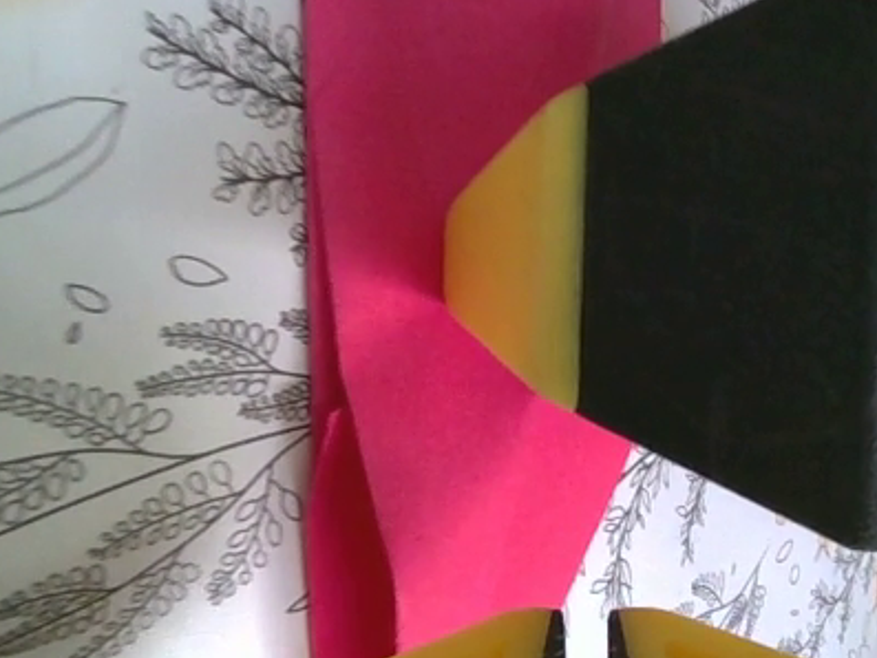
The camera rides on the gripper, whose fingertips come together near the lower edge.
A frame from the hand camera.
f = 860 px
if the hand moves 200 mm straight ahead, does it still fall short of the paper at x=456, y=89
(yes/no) No
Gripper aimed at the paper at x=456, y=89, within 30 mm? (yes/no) No
